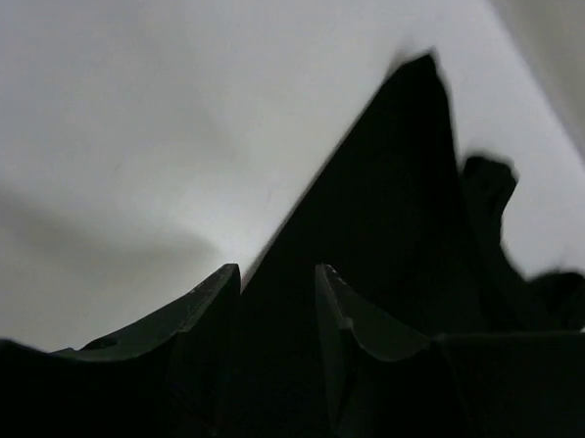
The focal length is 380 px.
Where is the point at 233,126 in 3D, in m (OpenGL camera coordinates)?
(-0.030, 0.048, -0.198)

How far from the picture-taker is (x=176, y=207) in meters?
0.185

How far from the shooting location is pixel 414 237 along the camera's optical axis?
0.272m

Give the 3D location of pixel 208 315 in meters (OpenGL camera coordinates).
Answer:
(-0.021, -0.024, -0.096)

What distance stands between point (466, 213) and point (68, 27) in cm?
27.4

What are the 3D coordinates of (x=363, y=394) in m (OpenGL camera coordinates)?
(0.011, -0.028, -0.060)

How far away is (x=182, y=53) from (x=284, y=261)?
0.389 ft

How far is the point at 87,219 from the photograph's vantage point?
0.165 meters

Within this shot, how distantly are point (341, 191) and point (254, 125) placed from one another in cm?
6.8

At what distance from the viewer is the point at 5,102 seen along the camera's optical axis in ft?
0.487

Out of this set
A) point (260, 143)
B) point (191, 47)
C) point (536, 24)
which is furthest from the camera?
point (536, 24)

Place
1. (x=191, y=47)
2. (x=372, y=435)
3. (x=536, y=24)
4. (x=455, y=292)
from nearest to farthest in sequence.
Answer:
(x=372, y=435) < (x=191, y=47) < (x=455, y=292) < (x=536, y=24)

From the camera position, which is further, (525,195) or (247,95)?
(525,195)

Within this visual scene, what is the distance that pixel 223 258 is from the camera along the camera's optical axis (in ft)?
0.652

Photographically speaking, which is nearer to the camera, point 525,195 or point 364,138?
point 364,138

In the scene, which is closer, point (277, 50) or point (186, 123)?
point (186, 123)

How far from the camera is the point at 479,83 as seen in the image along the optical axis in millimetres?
305

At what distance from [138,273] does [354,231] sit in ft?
0.428

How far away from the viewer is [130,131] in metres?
0.173

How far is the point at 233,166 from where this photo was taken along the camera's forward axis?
199 millimetres

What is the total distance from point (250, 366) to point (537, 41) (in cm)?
35.6

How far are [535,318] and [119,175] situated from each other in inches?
14.79

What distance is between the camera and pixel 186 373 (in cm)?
7.6
